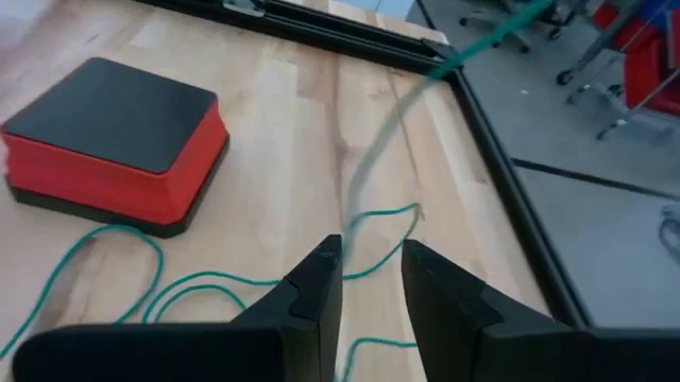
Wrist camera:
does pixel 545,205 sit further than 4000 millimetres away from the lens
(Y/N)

N

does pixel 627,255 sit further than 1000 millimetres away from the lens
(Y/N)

Y

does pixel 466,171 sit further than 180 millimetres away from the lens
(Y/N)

Y

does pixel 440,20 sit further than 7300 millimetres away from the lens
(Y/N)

N

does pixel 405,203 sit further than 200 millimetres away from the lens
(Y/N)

Y

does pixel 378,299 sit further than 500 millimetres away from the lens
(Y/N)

N

